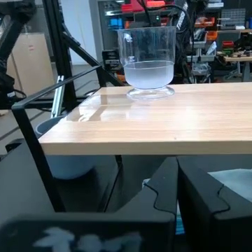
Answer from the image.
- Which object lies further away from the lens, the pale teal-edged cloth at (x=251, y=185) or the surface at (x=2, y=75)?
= surface at (x=2, y=75)
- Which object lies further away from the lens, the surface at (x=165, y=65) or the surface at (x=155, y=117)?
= surface at (x=165, y=65)
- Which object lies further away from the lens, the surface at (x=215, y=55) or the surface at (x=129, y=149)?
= surface at (x=215, y=55)
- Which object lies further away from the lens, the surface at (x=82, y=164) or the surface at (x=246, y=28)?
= surface at (x=246, y=28)
